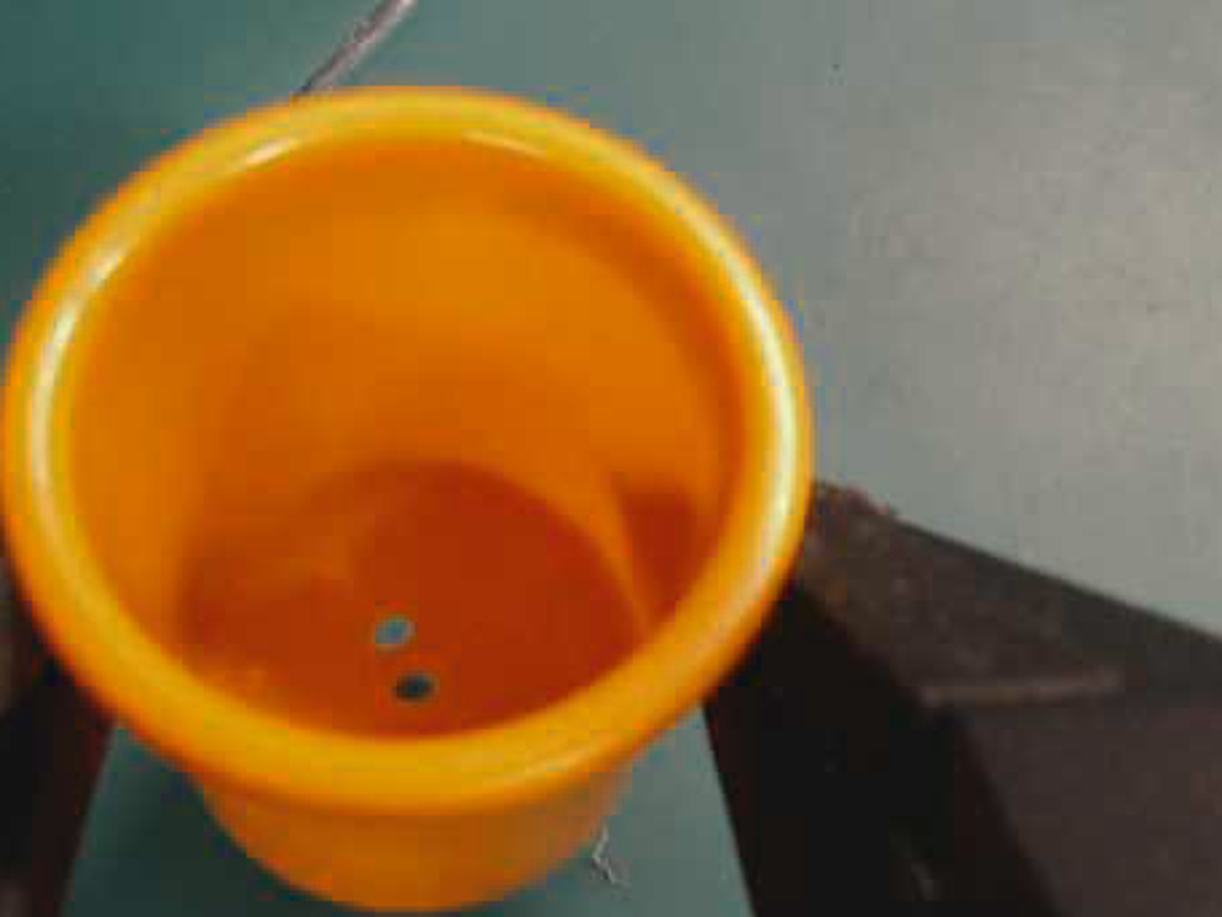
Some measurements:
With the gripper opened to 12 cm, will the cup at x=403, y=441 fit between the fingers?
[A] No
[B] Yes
B
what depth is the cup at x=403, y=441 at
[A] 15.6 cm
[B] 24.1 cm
A
